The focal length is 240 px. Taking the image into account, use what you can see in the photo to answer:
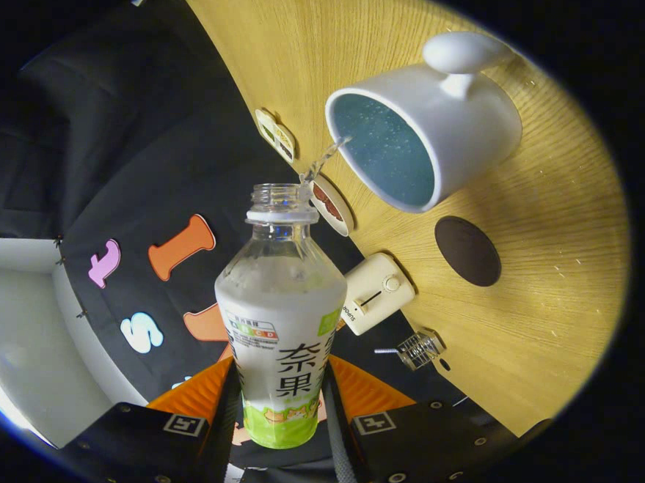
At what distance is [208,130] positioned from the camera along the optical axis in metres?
0.824

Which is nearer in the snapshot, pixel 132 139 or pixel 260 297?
pixel 260 297

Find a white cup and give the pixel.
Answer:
(429,130)

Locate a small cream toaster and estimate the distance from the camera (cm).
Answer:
(376, 292), 43.2 cm

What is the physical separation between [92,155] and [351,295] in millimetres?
1244

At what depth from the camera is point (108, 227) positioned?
80.0 cm

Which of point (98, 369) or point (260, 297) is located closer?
point (260, 297)

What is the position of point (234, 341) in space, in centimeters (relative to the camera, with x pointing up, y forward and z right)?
(-5.2, 9.5, -3.9)

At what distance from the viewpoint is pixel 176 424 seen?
0.049m

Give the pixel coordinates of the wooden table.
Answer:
(539, 292)

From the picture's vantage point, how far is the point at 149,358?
2.388 feet

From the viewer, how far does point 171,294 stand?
0.752 meters

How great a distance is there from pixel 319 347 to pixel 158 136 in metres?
1.195

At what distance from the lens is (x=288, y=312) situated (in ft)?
0.272

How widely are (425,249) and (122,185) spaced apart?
1212 mm

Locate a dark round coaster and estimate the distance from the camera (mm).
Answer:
[467, 250], 226 mm

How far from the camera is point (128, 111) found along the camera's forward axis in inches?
24.62

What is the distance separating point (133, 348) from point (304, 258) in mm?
1185

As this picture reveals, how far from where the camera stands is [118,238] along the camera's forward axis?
31.25 inches

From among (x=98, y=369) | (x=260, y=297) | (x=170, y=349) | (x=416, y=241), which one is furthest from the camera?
(x=98, y=369)

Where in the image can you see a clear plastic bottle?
(280, 305)

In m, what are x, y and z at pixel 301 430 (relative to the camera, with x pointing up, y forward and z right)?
(-0.144, 0.112, -0.006)
